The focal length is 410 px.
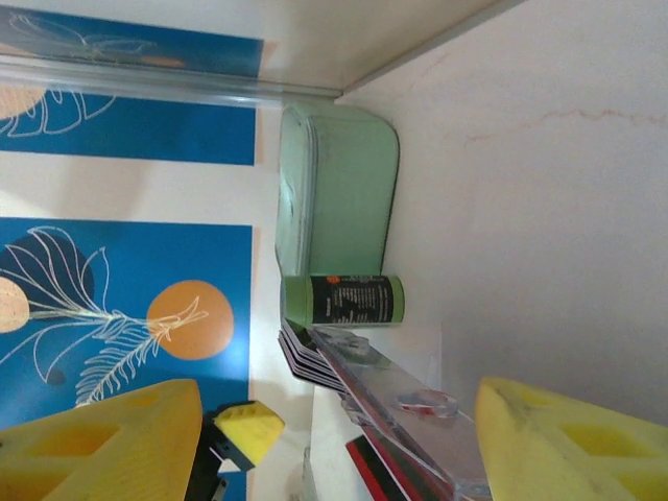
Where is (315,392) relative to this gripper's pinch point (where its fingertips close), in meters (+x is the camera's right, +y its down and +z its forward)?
(-0.033, 0.242, 0.699)

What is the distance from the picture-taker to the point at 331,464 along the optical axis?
64.3 centimetres

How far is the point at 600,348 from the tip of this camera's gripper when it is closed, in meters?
0.127

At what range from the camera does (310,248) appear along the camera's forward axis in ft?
1.306

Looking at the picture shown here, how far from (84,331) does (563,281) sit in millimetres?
794

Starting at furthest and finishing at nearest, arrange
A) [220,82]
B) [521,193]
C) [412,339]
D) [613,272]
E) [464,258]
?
[220,82] → [412,339] → [464,258] → [521,193] → [613,272]

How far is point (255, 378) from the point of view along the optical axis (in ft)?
2.723

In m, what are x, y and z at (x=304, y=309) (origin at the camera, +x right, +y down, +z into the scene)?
(-0.024, 0.050, 0.349)

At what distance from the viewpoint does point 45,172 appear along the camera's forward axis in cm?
66.4

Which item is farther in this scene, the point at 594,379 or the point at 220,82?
the point at 220,82

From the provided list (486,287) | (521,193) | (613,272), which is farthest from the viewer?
(486,287)

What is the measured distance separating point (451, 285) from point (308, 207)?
157mm

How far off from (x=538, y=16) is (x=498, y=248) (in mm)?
121

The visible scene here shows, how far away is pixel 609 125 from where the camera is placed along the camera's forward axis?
162 mm

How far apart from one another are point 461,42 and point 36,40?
498mm

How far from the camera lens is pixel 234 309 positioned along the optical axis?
2.578 ft

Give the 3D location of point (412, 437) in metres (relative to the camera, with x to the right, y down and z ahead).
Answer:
(0.028, 0.065, 0.142)

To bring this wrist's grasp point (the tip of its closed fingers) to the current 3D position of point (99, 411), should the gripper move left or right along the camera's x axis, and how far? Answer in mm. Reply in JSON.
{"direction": "left", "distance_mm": 44}

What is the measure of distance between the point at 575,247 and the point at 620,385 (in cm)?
5.8

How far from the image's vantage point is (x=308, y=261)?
0.402 m

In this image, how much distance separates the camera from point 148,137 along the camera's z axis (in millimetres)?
681

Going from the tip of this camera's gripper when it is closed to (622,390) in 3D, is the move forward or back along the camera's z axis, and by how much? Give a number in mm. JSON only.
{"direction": "forward", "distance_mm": 59}

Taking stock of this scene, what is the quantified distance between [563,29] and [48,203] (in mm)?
757

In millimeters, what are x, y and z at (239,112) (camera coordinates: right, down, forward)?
(-159, -237, 702)

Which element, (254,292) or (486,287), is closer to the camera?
(486,287)

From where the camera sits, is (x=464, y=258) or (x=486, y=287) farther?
(x=464, y=258)

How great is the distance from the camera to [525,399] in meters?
0.080
